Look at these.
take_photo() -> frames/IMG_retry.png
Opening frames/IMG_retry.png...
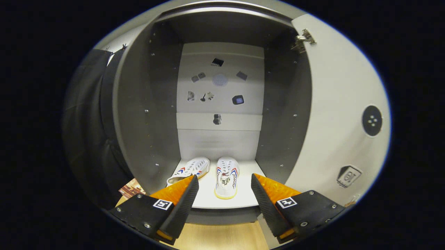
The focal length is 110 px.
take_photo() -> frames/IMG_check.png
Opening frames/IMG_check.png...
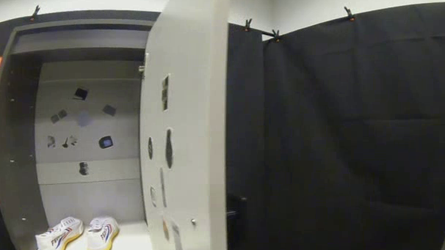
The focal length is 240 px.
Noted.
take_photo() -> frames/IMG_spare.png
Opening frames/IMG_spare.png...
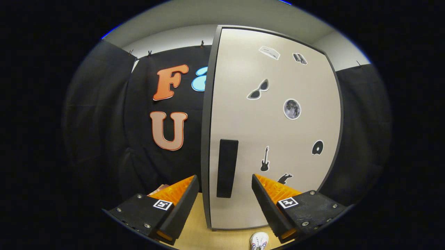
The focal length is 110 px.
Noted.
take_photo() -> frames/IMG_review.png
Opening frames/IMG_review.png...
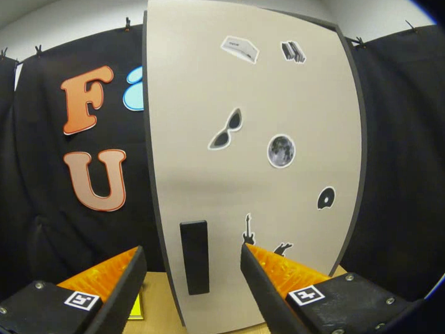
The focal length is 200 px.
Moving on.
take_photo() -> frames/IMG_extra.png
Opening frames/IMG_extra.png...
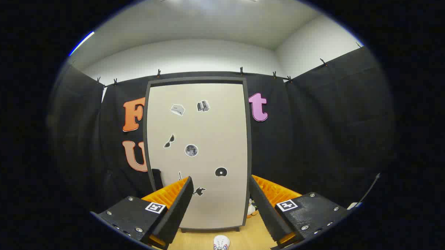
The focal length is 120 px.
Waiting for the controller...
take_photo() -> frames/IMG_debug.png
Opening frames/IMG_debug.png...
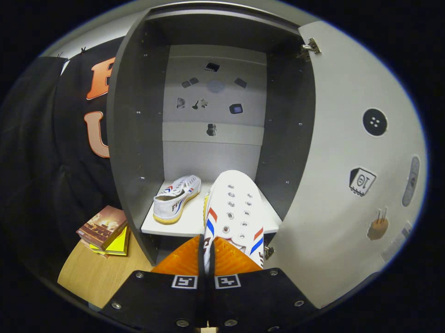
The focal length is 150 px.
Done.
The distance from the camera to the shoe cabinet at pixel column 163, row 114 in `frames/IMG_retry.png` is 31 cm.
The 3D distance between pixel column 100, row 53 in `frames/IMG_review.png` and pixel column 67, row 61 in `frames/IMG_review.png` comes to 18 cm.
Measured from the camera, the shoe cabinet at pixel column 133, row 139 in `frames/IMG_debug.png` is 26 cm away.
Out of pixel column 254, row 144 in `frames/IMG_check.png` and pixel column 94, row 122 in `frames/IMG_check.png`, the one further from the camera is pixel column 254, row 144 in `frames/IMG_check.png`.
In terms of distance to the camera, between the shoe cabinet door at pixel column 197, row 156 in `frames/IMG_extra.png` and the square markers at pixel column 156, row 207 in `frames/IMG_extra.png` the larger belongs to the shoe cabinet door.
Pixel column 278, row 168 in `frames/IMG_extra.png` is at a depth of 106 cm.
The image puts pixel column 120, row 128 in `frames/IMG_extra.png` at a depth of 78 cm.
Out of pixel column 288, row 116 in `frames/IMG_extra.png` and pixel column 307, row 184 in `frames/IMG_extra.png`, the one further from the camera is pixel column 288, row 116 in `frames/IMG_extra.png`.
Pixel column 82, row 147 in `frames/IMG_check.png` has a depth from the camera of 67 cm.
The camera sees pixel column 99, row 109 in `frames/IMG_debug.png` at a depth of 48 cm.
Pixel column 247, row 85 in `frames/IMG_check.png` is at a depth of 119 cm.
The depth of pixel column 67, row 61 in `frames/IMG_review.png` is 59 cm.
